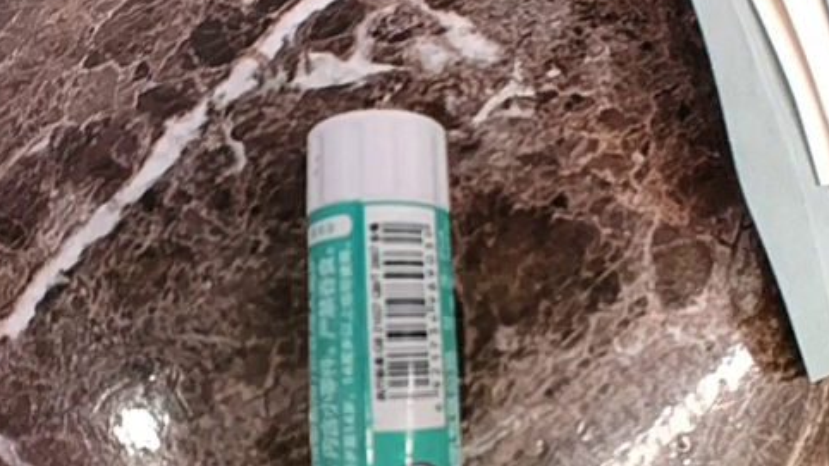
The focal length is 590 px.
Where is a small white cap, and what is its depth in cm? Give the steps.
Location: (365, 153)
Edge pixels: (308, 162), (445, 158)
Span in the image = √((445 - 308)² + (162 - 158)²) = 137 px
Real span ≈ 2.1 cm
Depth = focal length × real span / span in the image = 590 × 2.1 / 137 = 9.0 cm
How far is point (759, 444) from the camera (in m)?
0.10
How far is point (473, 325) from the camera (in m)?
0.11
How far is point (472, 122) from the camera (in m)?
0.12
